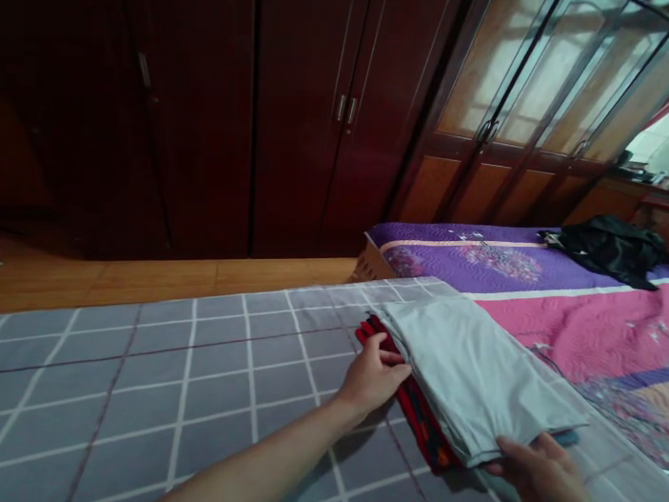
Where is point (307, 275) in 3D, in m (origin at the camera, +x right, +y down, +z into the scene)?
(-0.141, 0.180, 1.673)

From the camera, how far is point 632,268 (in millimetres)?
1204

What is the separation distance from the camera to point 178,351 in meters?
0.43

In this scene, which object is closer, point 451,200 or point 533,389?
point 533,389

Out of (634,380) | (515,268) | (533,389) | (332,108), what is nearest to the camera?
(533,389)

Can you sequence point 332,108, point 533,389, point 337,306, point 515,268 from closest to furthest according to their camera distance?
point 533,389
point 337,306
point 515,268
point 332,108

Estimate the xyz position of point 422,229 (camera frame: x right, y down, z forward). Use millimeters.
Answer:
(397, -128, 1287)

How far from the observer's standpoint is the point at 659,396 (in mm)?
649

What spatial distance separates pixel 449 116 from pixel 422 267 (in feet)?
3.31

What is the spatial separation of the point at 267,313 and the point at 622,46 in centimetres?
220.7

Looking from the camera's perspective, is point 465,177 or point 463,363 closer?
point 463,363

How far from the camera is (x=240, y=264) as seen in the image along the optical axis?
5.761 feet

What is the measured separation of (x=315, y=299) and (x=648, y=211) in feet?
7.96

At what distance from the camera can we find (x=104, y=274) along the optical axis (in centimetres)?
159.2

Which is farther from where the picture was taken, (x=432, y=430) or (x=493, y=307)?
(x=493, y=307)

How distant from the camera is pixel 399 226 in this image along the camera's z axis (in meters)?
1.29

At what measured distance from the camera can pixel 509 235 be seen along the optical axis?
1.42m

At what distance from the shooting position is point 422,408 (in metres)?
0.35

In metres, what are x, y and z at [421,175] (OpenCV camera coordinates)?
(0.480, -0.545, 1.583)

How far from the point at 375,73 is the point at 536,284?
127.4 cm

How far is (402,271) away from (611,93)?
5.930 feet

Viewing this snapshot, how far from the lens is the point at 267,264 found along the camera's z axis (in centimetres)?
176.7

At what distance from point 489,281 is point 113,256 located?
1.81m
